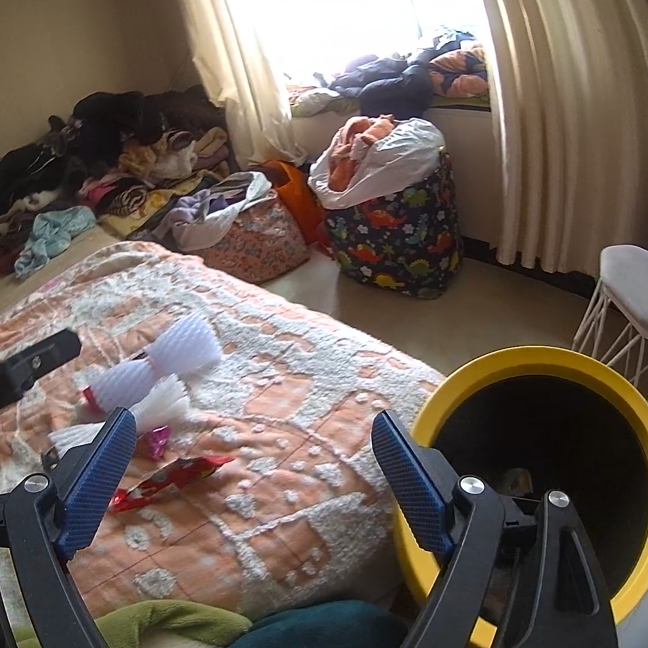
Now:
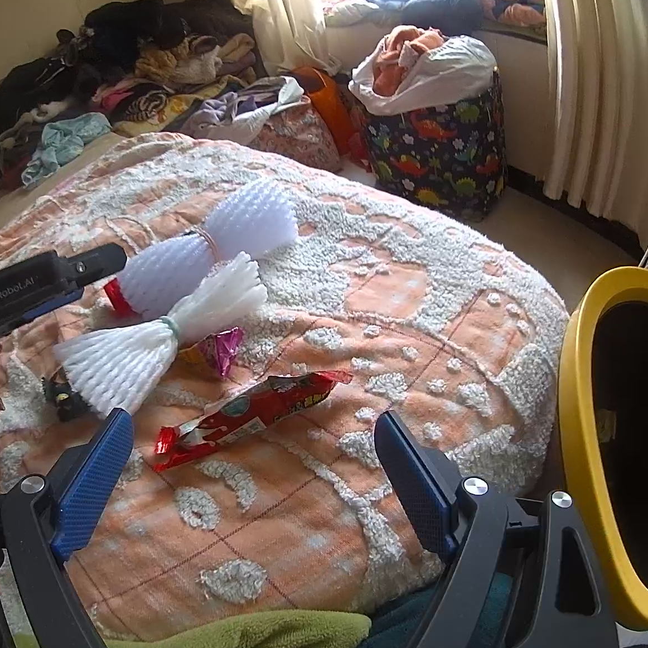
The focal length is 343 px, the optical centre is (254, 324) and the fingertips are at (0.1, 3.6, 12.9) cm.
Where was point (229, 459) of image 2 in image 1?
[157, 508]
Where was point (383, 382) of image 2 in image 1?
[259, 463]
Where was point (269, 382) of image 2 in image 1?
[178, 462]
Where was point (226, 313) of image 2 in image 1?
[160, 416]
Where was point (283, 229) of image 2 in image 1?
[207, 352]
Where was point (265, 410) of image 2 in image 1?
[177, 478]
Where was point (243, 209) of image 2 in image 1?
[176, 341]
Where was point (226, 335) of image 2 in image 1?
[159, 431]
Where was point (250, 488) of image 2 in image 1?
[168, 526]
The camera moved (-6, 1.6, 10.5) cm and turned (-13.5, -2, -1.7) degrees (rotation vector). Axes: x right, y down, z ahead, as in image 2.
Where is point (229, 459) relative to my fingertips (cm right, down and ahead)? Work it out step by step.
Same point in image 1: (157, 508)
Lens distortion: too large to triangulate
Depth by eye ≈ 17.0 cm
Right of the camera ≈ -1.3 cm
Down from the camera ≈ 7.1 cm
Offset = (right, down, depth) - fingertips = (-1.3, 7.1, 17.0) - (0.1, 3.6, 12.9) = (-1.4, 3.5, 4.1) cm
Would closing now pinch that exact spot? no
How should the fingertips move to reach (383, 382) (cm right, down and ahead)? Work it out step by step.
Same point in image 1: (259, 463)
Lens distortion: too large to triangulate
Depth by eye ≈ 18.0 cm
Right of the camera ≈ 7.2 cm
Down from the camera ≈ 3.3 cm
Offset = (right, down, depth) - fingertips = (7.2, 3.3, 18.0) - (0.1, 3.6, 12.9) = (7.1, -0.3, 5.1) cm
Would closing now pinch that exact spot? no
